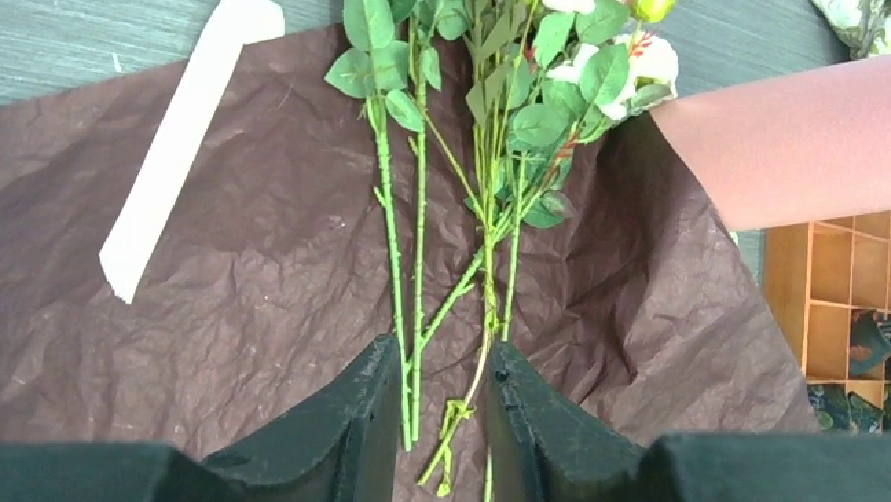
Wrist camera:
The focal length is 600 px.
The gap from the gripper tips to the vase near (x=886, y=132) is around 33.7 centimeters.
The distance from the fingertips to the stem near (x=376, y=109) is 28.2 centimeters.
